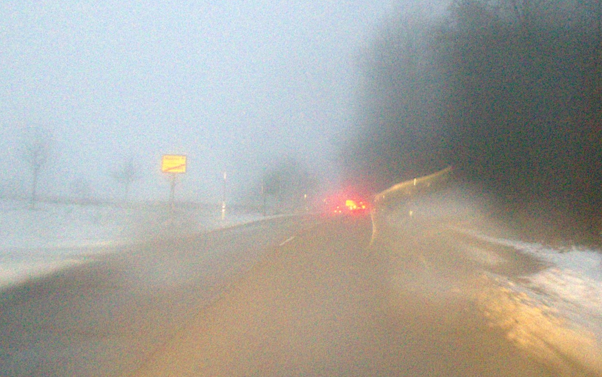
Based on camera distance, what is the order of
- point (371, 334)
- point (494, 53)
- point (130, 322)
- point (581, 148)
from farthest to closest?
point (494, 53) > point (581, 148) > point (130, 322) > point (371, 334)

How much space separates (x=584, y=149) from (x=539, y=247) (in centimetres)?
295

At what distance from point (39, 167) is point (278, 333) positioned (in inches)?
1034

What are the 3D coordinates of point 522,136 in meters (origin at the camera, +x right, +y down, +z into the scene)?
(9.73, -2.18, 29.96)

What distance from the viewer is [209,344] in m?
6.80

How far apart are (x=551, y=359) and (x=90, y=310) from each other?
17.5 ft

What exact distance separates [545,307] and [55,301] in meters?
6.18

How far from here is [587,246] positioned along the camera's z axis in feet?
58.5

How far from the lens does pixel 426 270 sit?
13.0 metres

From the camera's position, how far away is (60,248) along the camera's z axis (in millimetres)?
16677

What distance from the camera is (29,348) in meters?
6.69

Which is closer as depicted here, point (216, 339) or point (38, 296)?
point (216, 339)

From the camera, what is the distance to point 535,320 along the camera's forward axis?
7260mm

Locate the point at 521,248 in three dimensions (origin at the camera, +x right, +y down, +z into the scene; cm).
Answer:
(663, 171, 2057)

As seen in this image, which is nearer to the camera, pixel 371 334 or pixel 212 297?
pixel 371 334

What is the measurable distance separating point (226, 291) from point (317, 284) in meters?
1.62

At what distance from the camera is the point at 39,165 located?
30898 mm

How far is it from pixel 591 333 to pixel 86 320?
5330 millimetres

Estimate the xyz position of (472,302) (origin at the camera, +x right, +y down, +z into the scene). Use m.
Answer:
(2.46, 1.55, 9.80)

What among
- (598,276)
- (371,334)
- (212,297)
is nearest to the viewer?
(371,334)

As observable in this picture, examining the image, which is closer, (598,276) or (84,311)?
(84,311)

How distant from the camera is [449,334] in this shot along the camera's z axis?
7.12 m

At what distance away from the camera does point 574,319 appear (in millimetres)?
7494
